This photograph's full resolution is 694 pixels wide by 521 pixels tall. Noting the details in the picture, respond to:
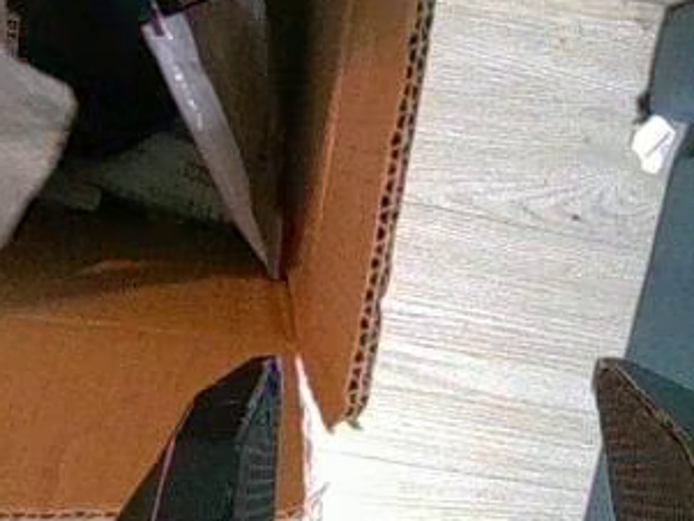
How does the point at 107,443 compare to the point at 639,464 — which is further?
the point at 107,443

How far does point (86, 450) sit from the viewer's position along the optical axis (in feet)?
0.79

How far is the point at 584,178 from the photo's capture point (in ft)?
2.27

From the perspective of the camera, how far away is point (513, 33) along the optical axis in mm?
671

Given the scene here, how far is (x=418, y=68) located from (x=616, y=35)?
0.51 m

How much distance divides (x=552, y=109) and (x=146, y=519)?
2.095ft

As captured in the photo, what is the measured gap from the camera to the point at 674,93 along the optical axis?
2.160 ft

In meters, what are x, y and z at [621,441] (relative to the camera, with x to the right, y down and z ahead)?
(0.031, 0.020, 0.103)

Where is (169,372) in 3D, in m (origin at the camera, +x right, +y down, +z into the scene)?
(-0.057, 0.036, 0.301)

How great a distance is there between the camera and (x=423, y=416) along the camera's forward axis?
0.70 m

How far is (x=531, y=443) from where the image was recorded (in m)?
0.71

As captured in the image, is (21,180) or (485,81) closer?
(21,180)

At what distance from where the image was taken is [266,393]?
10.3 centimetres

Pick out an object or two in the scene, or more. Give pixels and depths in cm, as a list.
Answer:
- pale wood flooring (499, 416): 70.4 cm

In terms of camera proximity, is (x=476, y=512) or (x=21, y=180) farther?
(x=476, y=512)

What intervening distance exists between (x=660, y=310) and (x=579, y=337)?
0.06 meters

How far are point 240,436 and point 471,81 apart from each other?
60.6cm

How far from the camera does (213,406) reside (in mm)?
96
